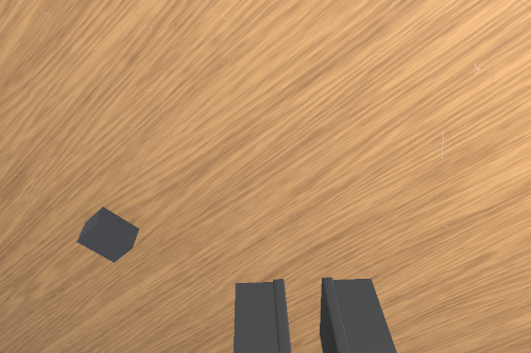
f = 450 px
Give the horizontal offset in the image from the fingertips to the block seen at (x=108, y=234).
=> Left 12.1 cm.
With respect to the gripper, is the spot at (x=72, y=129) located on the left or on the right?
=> Left.
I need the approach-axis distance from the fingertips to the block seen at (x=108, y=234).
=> 20.9 cm.
